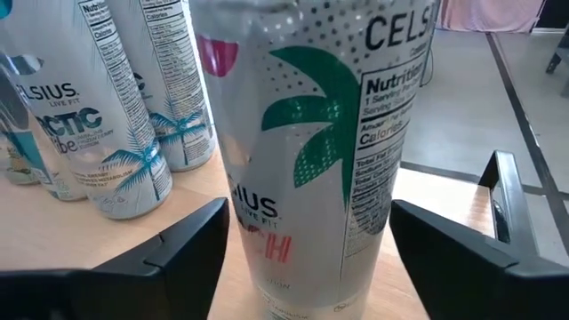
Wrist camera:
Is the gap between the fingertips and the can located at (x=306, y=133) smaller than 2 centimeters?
no
